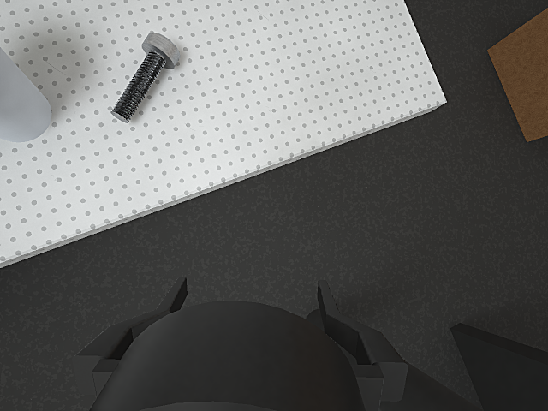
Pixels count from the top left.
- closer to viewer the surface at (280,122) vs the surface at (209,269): The surface at (280,122)
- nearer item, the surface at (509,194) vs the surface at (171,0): The surface at (171,0)
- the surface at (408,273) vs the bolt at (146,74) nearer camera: The bolt at (146,74)
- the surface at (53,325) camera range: 809 mm
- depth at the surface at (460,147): 1084 mm
